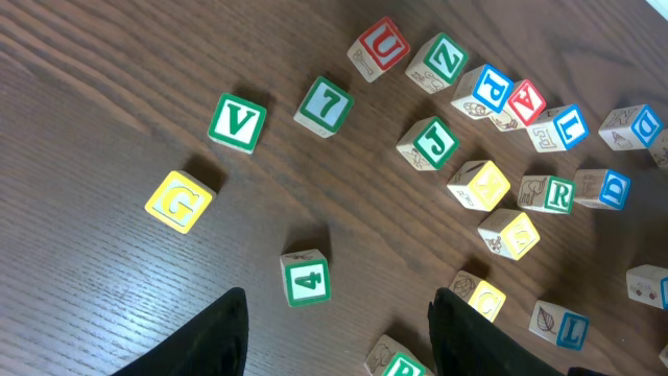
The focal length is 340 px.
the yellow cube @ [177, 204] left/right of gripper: Left
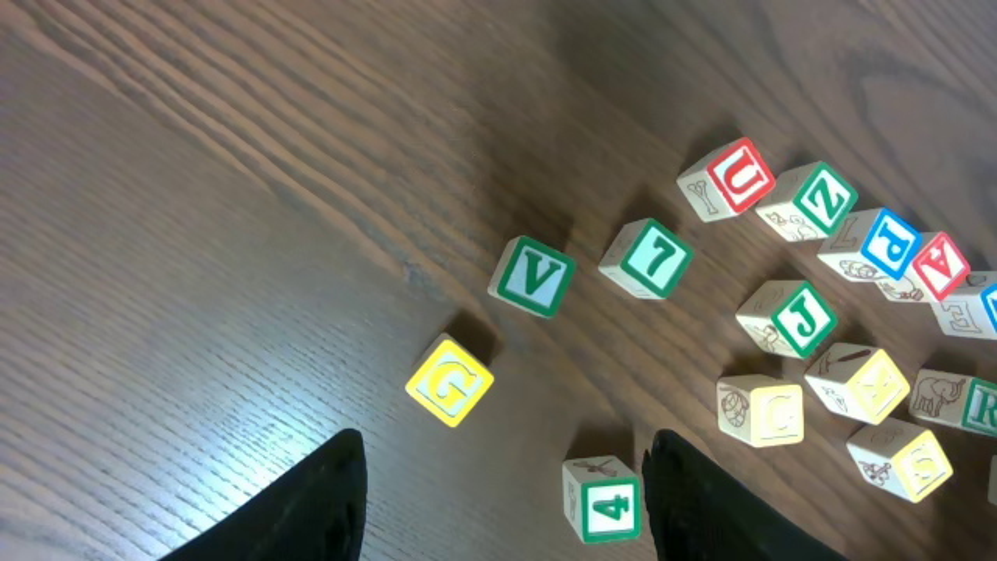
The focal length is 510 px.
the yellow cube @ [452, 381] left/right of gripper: Left
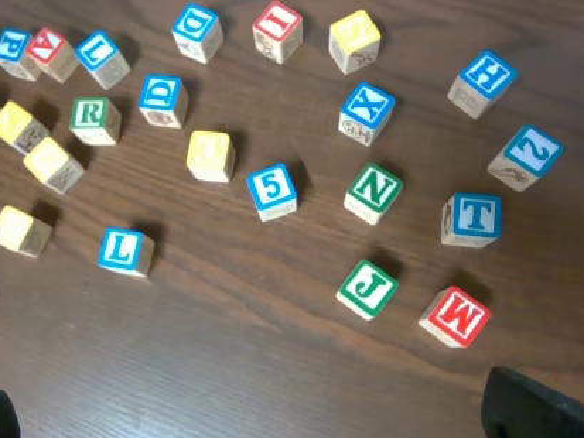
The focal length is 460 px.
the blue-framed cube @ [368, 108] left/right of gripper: Right
